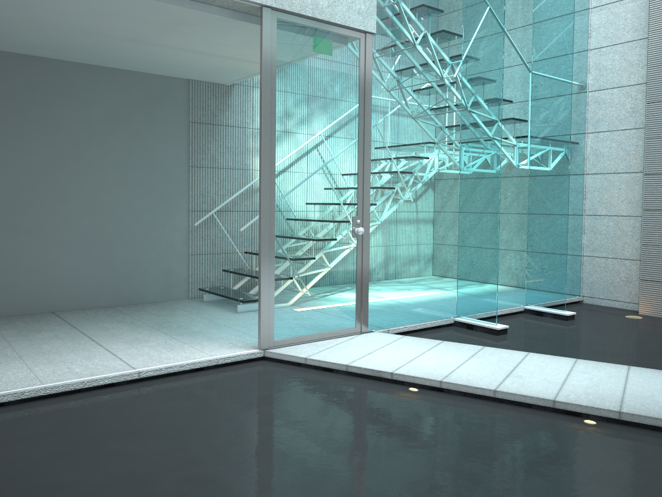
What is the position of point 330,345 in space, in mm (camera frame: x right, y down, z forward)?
(-6, 732, 3600)

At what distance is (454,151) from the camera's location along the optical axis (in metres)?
4.46

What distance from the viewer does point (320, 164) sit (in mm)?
3681

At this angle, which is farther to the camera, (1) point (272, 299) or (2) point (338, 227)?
(2) point (338, 227)

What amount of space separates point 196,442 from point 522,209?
3.70 m

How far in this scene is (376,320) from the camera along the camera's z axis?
403cm

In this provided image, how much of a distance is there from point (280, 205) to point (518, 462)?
199 cm

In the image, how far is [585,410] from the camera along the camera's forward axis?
256 centimetres

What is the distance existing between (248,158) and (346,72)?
6.72ft

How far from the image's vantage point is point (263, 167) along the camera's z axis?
3.41 m

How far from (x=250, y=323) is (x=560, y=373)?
7.08 ft

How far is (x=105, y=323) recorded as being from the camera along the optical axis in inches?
163

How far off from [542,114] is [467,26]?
111 centimetres

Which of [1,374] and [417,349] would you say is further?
[417,349]

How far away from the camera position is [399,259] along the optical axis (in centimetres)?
414

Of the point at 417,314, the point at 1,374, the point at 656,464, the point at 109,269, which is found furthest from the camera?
the point at 109,269

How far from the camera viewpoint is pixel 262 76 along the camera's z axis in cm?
338

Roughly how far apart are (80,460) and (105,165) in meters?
3.17

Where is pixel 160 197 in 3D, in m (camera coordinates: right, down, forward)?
(-1.51, -0.27, 5.08)

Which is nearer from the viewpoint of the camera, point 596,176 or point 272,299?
point 272,299

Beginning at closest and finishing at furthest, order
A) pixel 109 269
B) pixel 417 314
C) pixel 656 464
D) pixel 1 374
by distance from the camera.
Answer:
pixel 656 464 → pixel 1 374 → pixel 417 314 → pixel 109 269

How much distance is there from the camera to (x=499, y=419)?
254 cm

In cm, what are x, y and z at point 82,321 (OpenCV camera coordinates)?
(-183, 69, 421)
